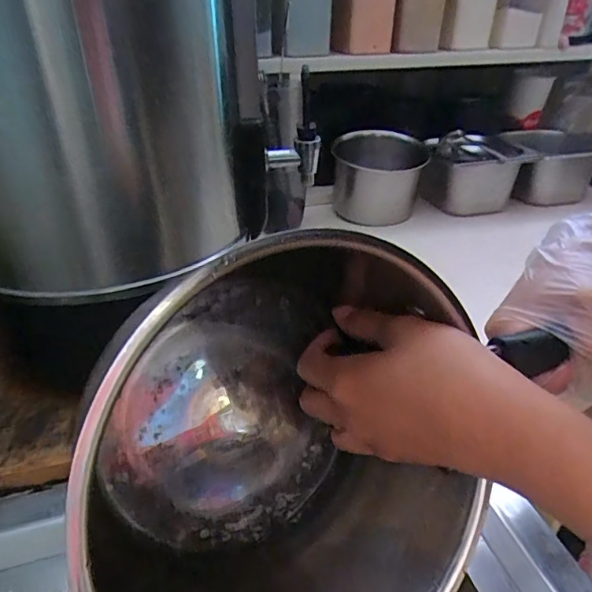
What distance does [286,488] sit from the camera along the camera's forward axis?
290 mm

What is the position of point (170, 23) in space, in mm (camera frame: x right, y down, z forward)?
(-80, -174, 303)

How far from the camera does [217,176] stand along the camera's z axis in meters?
0.639

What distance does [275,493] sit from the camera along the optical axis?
28.6 centimetres

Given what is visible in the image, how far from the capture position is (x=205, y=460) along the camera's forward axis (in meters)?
0.265

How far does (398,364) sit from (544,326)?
113 millimetres

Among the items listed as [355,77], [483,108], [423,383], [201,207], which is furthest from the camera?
[483,108]

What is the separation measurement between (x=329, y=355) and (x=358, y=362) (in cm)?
3.3

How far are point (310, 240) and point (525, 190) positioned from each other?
0.752 m

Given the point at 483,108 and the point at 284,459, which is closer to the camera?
the point at 284,459

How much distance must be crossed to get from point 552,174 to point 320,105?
0.413 m

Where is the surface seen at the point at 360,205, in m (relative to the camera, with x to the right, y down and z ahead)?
(0.101, -0.143, 0.749)

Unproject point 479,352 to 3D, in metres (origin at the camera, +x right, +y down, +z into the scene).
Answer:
(0.077, 0.024, 0.200)

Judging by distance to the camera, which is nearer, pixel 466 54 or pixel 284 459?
pixel 284 459

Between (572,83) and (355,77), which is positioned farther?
(572,83)

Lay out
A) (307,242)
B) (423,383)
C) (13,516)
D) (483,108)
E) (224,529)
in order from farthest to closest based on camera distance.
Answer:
1. (483,108)
2. (13,516)
3. (224,529)
4. (423,383)
5. (307,242)

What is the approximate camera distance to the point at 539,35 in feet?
2.677

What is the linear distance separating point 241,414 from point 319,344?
61 millimetres

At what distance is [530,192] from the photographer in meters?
0.813

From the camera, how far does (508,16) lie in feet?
2.575

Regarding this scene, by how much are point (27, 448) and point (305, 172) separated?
1.074 feet

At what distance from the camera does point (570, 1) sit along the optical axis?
809mm

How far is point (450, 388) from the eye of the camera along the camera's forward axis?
0.196 metres
